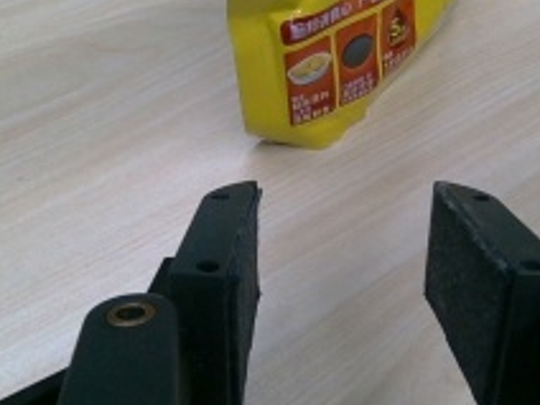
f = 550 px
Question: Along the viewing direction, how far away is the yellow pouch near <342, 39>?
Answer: 17 centimeters

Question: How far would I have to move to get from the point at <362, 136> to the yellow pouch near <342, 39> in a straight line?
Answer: 4 centimeters

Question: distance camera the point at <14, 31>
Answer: 23 centimeters

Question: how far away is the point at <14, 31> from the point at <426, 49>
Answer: 17 centimeters

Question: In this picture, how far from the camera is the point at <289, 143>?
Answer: 19 centimeters

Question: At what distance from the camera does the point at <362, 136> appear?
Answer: 19 centimeters

